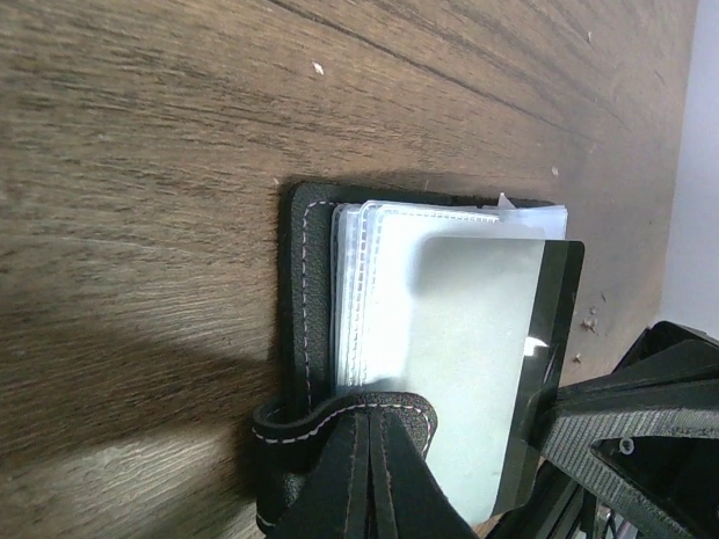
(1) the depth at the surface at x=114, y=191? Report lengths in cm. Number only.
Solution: 6.4
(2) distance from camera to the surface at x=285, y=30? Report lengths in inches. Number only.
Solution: 3.3
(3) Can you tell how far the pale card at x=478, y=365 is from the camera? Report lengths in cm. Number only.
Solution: 11.6
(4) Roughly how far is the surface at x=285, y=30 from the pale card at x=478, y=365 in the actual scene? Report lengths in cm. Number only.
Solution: 8.8
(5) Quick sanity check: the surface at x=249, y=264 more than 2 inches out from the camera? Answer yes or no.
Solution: Yes.
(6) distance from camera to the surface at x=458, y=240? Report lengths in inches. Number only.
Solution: 4.2
